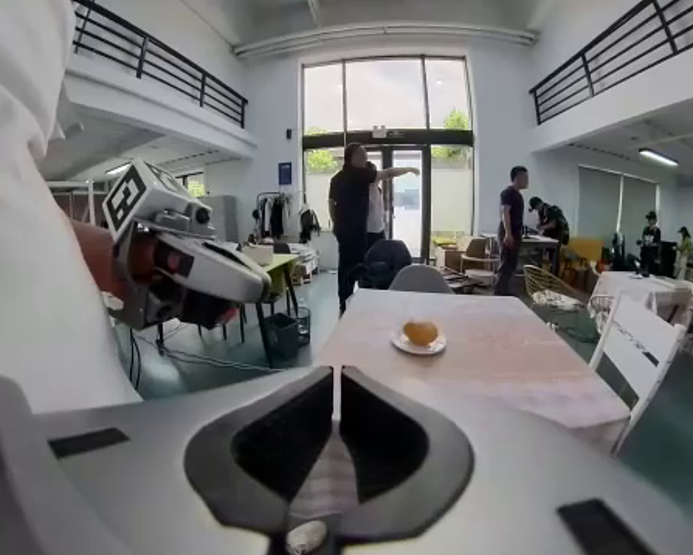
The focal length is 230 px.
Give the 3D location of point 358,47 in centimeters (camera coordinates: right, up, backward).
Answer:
(27.6, 469.7, -349.5)

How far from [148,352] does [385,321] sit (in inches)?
86.34

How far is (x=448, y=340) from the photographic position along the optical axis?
2.055 feet

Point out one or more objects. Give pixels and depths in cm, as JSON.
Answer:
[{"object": "food", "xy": [420, 330], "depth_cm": 59.0}]

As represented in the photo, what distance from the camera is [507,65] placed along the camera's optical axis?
9.923ft

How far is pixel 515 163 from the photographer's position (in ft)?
11.784

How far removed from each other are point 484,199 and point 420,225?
4.376 feet

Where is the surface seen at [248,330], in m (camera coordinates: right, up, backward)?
(-0.949, -0.534, -2.181)

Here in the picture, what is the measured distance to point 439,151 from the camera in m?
4.087

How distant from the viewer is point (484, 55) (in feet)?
10.082

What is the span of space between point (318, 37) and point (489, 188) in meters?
4.527

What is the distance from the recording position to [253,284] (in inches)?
7.25

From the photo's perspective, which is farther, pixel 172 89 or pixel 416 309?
pixel 172 89

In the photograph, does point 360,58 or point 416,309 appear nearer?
point 416,309

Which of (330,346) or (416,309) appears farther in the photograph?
(416,309)

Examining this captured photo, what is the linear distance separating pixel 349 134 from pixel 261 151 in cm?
194.2

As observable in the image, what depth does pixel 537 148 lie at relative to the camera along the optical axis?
130.86 inches

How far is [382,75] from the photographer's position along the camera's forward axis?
385.8cm
